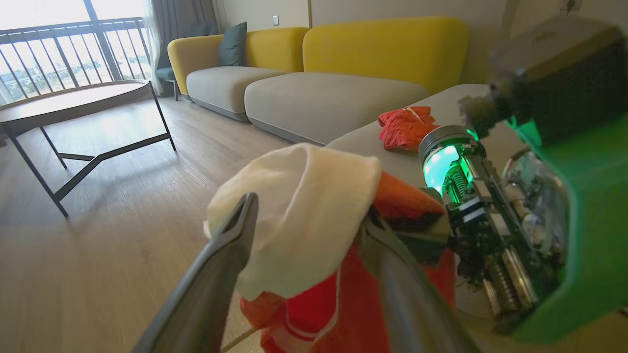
more distant of the surface at column 146, row 75 / the surface at column 258, row 54: the surface at column 146, row 75
3D distance between the surface at column 65, row 317 and the surface at column 457, row 44: 191 centimetres
distance camera to the surface at column 400, row 57: 133 centimetres
the surface at column 65, row 317 camera range: 65 centimetres
range delta the surface at column 139, row 35 minus the surface at column 457, row 44: 166 centimetres
the surface at column 217, row 33 depth: 298 centimetres
